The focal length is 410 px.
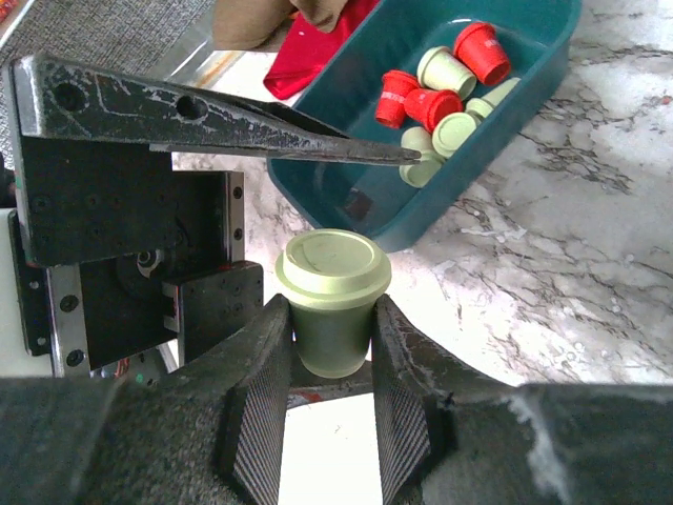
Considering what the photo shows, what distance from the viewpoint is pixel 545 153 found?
1.005 ft

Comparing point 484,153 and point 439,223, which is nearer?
point 484,153

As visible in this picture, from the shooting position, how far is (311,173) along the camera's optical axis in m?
0.404

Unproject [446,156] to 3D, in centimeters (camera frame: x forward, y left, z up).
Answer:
(30.0, -7.8, 7.2)

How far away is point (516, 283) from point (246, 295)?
193 millimetres

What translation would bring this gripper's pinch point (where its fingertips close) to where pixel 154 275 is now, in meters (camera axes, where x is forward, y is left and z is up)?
(0.023, 0.071, 0.009)

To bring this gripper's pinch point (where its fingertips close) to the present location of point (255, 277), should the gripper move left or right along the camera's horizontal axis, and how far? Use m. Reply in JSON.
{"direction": "left", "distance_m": 0.035}

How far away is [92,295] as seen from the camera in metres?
0.154

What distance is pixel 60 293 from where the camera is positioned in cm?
13.5

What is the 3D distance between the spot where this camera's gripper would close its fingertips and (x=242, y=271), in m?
0.059

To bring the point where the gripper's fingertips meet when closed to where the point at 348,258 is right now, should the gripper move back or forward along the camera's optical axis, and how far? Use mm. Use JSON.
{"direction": "back", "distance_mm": 22}

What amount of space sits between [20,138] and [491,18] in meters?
0.367

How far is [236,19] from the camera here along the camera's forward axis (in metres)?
0.478

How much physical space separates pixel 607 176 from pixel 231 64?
472 millimetres

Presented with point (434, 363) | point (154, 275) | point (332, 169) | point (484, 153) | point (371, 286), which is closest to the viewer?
point (434, 363)

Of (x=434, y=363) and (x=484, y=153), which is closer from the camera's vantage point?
(x=434, y=363)

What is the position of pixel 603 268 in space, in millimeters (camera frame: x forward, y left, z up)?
(264, -171, -9)

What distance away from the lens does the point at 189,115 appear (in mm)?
131

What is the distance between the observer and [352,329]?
0.123 m

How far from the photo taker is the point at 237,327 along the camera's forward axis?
194mm

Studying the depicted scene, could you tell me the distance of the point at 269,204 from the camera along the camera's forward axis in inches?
17.28

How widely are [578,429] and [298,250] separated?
10.2 cm

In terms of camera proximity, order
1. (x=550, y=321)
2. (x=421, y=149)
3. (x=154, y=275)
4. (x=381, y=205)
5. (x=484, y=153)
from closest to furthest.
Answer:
1. (x=154, y=275)
2. (x=550, y=321)
3. (x=484, y=153)
4. (x=421, y=149)
5. (x=381, y=205)

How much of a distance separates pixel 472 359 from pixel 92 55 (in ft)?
2.064

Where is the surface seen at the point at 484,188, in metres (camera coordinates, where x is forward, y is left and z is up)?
(0.322, -0.114, 0.051)

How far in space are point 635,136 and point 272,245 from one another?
1.022 feet

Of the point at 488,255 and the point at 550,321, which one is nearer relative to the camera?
the point at 550,321
